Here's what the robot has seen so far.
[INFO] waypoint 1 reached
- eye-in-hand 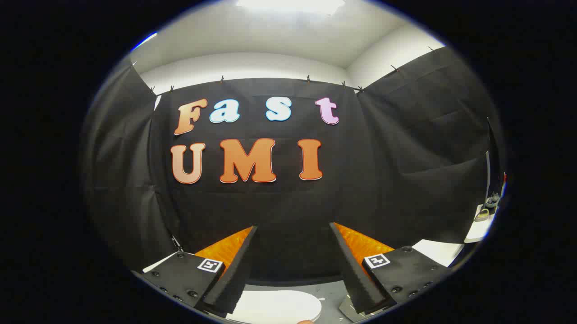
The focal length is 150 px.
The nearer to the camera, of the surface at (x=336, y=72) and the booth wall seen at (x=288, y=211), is the booth wall seen at (x=288, y=211).
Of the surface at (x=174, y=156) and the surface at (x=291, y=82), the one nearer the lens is the surface at (x=174, y=156).
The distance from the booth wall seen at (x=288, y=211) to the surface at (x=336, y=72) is three hundred one centimetres.
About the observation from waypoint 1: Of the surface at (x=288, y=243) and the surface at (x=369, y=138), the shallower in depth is the surface at (x=288, y=243).
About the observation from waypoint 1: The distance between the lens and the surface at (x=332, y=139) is one hundred ten centimetres.
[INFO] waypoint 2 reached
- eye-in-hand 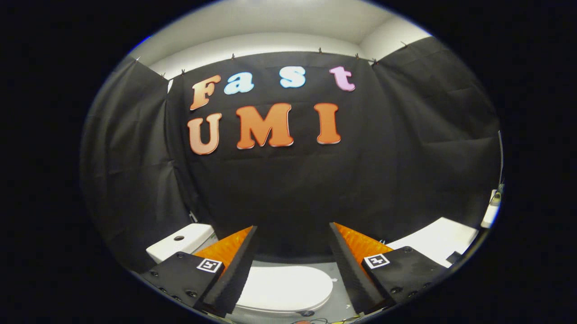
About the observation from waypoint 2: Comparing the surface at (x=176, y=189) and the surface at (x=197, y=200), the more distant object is the surface at (x=197, y=200).
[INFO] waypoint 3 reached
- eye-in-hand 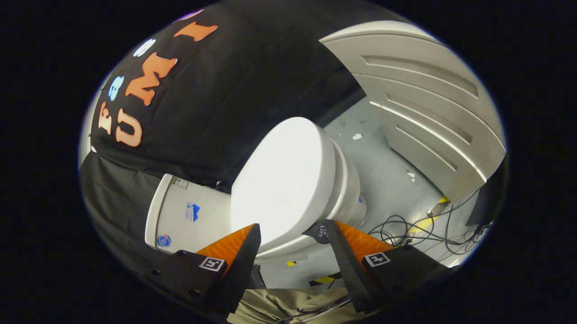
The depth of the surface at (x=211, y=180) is one hundred twenty-nine centimetres.
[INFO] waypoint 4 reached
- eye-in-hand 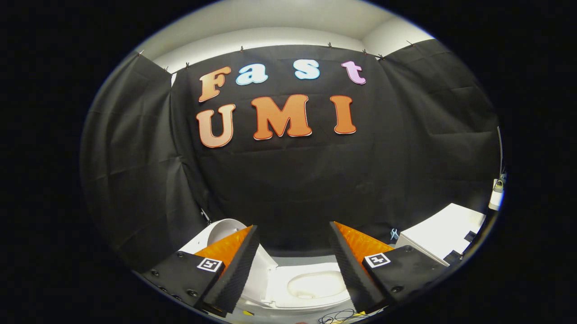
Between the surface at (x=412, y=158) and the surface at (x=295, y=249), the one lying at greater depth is the surface at (x=295, y=249).
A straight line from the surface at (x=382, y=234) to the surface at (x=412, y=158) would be eighty-seven centimetres long.
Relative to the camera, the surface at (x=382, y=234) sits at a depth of one hundred six centimetres.
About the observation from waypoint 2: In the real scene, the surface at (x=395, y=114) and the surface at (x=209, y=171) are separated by one hundred fifty-seven centimetres, point to point.
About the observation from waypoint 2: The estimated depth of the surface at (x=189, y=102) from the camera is ninety-two centimetres.
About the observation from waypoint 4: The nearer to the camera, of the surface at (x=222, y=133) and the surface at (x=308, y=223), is the surface at (x=222, y=133).
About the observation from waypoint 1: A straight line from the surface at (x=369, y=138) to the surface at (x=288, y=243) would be one hundred sixteen centimetres long.
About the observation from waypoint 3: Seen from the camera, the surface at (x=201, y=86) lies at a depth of sixty-three centimetres.
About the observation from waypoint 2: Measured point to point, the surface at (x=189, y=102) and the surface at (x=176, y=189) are eighty-eight centimetres apart.
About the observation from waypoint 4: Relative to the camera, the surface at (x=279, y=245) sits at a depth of one hundred eighteen centimetres.
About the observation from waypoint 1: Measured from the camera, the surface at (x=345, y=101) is one hundred twenty centimetres away.
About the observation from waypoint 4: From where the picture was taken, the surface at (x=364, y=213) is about one hundred five centimetres away.
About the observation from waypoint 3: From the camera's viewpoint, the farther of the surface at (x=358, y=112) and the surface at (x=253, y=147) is the surface at (x=253, y=147).
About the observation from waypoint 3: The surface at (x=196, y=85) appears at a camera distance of sixty centimetres.
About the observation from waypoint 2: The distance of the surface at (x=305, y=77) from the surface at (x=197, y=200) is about one hundred fifty-one centimetres.
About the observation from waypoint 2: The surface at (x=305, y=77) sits ninety-five centimetres from the camera.
